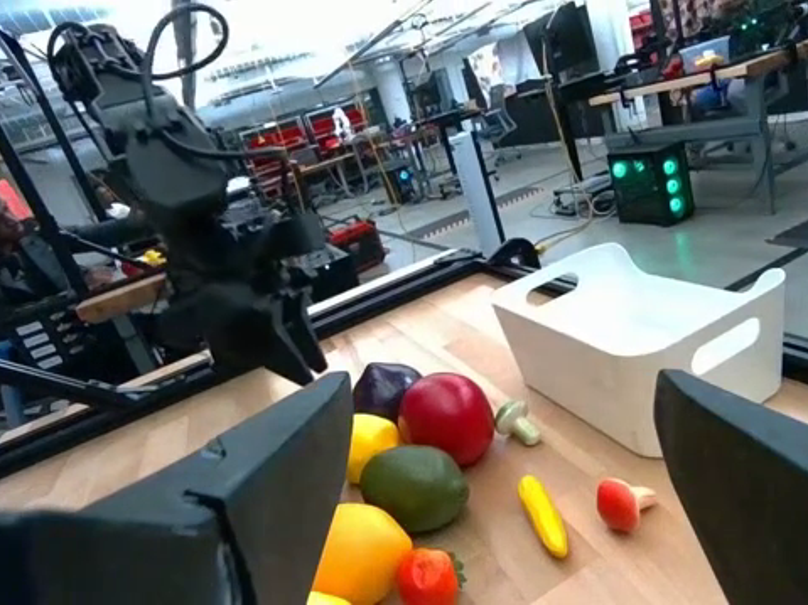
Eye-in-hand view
- How far apart sideways are the gripper tips and the red apple, and in what direction? I need it in inches.
- 0.4 inches to the left, roughly.
- Seen from my wrist camera, is the red apple above or below my line, and how far? I need it in inches.
- Moving 5.9 inches down aligns it.
- Camera-to-red apple range? I need it in inches.
- I'd say 14.8 inches.
